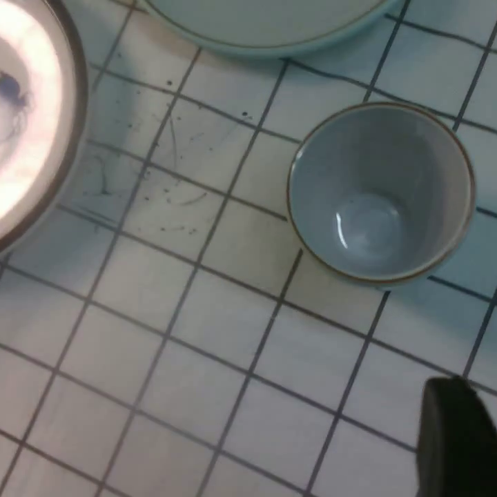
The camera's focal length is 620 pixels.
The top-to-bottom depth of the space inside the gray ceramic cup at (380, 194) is 7.6 cm.
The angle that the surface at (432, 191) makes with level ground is 80°.
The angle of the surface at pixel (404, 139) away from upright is 13°.
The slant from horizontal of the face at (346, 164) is 80°.
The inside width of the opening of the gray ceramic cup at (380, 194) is 6.6 cm.
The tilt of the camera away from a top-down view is 14°.
